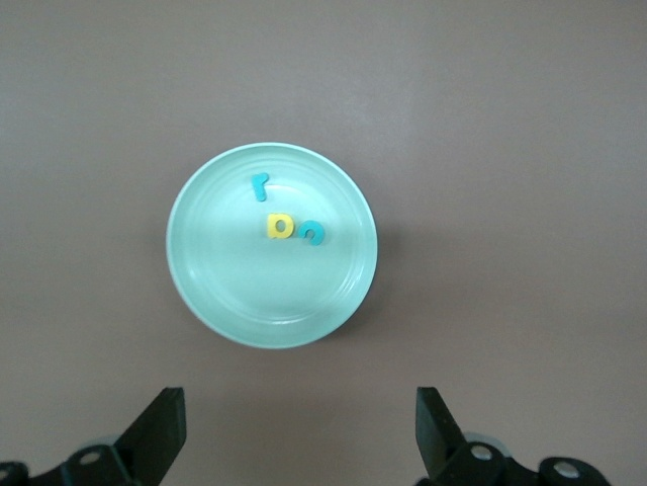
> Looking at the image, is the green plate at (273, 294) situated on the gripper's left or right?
Left
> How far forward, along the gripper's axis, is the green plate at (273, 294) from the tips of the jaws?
Approx. 232 millimetres
